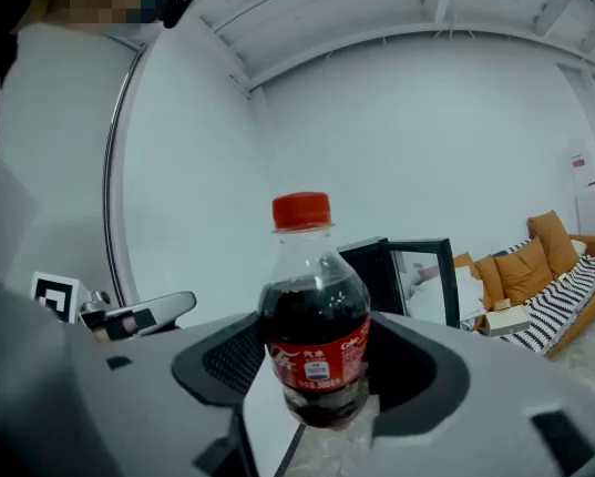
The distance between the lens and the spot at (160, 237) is 51 centimeters.
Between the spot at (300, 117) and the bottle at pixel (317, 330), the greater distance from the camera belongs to the spot at (300, 117).
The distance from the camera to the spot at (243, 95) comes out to 130 centimeters.
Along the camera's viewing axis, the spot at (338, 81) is 107 centimeters out.
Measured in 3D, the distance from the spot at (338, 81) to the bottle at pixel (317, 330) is 173 centimeters.
